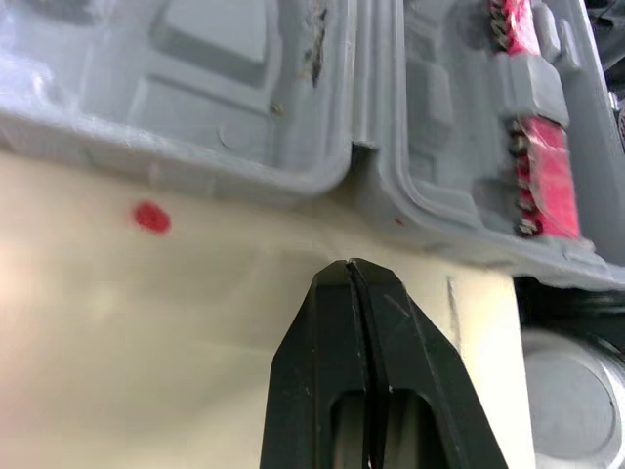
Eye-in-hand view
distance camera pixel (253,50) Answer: 10.3 centimeters, roughly.
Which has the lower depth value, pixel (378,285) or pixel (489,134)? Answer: Pixel (378,285) is closer.
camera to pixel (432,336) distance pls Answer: It's about 6.8 centimeters away.
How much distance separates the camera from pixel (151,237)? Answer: Its depth is about 8.3 centimeters.
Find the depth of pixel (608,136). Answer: Looks like 15.9 centimeters.
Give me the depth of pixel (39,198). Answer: The camera is 7.5 centimeters from pixel (39,198).
